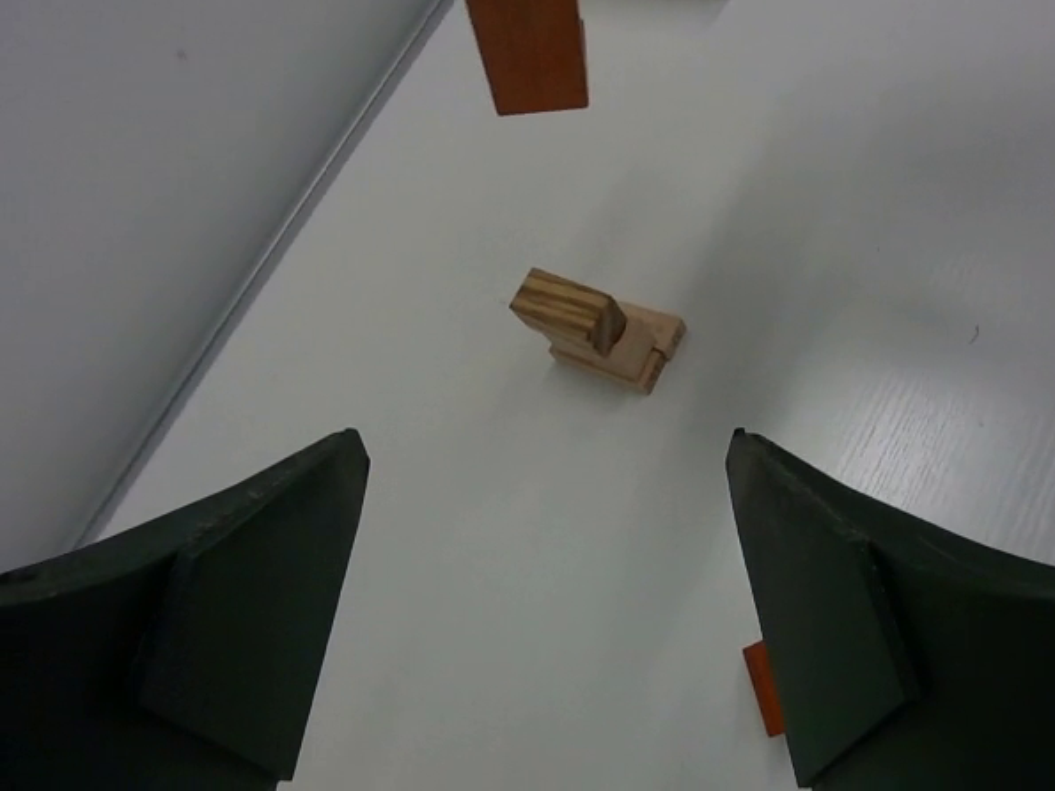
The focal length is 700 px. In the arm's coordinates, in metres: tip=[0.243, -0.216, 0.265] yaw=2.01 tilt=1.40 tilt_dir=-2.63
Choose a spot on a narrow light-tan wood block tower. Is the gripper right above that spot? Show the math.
Narrow light-tan wood block tower: at (625, 343)
Going straight down, the gripper lands at: (765, 629)
Gap right in the picture ≈ -0.052 m
Gap up in the picture ≈ 0.158 m
Picture right, in the arm's axes = (cos(yaw), sin(yaw)) = (cos(2.01), sin(2.01)) = (-0.425, 0.905)
Picture up, in the arm's axes = (-sin(yaw), cos(yaw)) = (-0.905, -0.425)
Move = gap right × picture right + gap up × picture up = -0.052 × (-0.425, 0.905) + 0.158 × (-0.905, -0.425) = (-0.121, -0.114) m
New position = tip + move = (0.243, -0.216) + (-0.121, -0.114) = (0.122, -0.330) m
Length of the move = √((-0.121)² + (-0.114)²) = 0.166 m
Lined up (within 0.02 m)? 0.166 ≥ 0.02, so no
